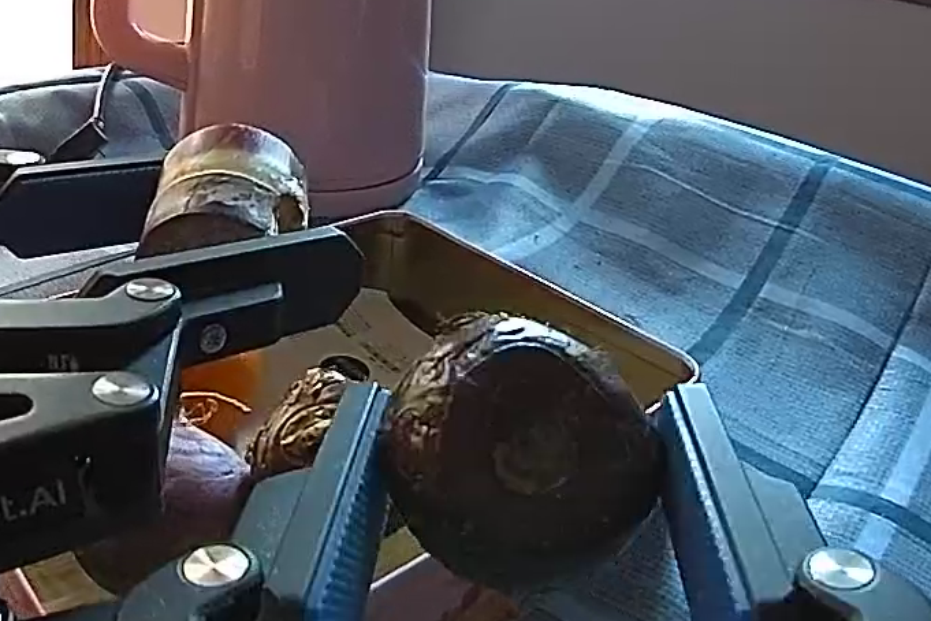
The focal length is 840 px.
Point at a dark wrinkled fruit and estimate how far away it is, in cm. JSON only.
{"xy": [521, 453], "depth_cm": 10.3}
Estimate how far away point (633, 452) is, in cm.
10.7
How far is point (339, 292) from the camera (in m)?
0.150
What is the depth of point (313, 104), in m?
0.421
